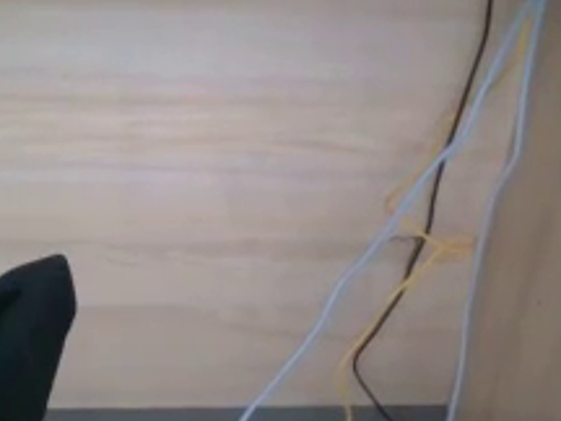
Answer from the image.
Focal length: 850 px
<question>Length of the straight line joining the surface at (x=261, y=289) and the surface at (x=102, y=84)? A rough figure will do.</question>
<answer>0.31 m.</answer>
<question>need distance the surface at (x=253, y=248) to the surface at (x=442, y=417)
A rough figure will do.</question>
<answer>0.37 m.</answer>
<question>Looking at this photo, what's the depth of the surface at (x=442, y=417)? A rough figure will do.</question>
<answer>1.17 m.</answer>
<question>Relative to the camera, is the surface at (x=149, y=315) nearer than the surface at (x=102, y=84)?</question>
<answer>No.</answer>
<question>what is distance between the surface at (x=196, y=300) and the surface at (x=149, y=315)
A rough figure will do.</question>
<answer>0.07 m.</answer>
